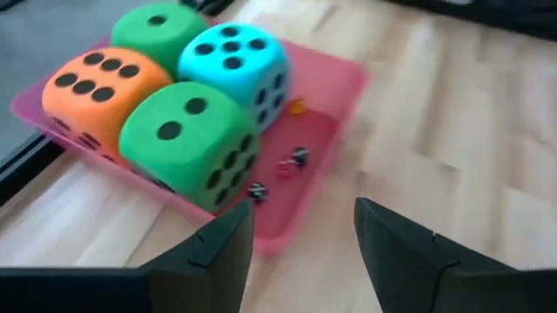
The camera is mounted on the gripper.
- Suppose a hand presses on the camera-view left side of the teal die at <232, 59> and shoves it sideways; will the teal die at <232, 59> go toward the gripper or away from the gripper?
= toward the gripper
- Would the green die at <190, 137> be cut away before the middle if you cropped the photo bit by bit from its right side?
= no
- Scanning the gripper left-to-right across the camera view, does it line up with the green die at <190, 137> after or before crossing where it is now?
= before
